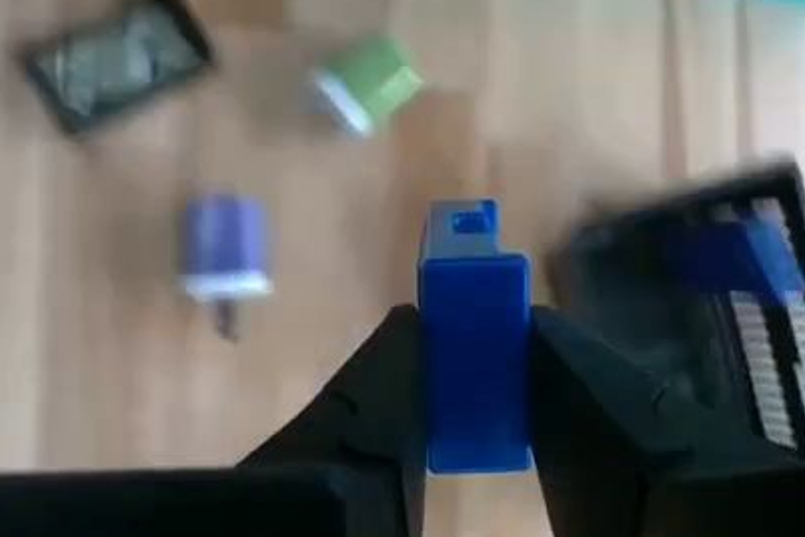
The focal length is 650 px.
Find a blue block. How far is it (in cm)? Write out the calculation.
Location: (473, 335)
Opposite edges: (425, 337), (527, 336)
Apparent size = sqrt((527 - 425)**2 + (337 - 336)**2) = 102 px
Real size ~ 1.5 cm
Depth = focal length * real size / apparent size = 650 * 1.5 / 102 = 9.6 cm
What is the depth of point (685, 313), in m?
0.311
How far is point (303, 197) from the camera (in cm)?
26.7
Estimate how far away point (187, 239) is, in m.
0.229
